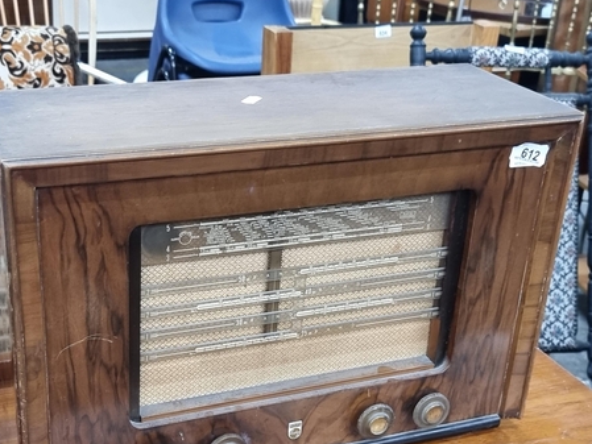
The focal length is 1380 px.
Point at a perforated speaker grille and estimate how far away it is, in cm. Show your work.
Location: (286, 297)
Opposite edges: (141, 336), (444, 254)
Size in pixels = √((444 - 141)² + (336 - 254)²) = 314 px
Physical size ≈ 28.6 cm
Distance from the camera = focal length × physical size / size in pixels = 1380 × 28.6 / 314 = 125.7 cm
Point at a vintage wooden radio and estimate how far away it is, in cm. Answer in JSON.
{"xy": [257, 272], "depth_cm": 122.5}
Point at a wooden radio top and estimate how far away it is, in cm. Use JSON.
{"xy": [257, 117], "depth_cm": 121.3}
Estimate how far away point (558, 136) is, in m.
1.260
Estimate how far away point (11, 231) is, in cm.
110.3
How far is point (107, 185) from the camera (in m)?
1.118
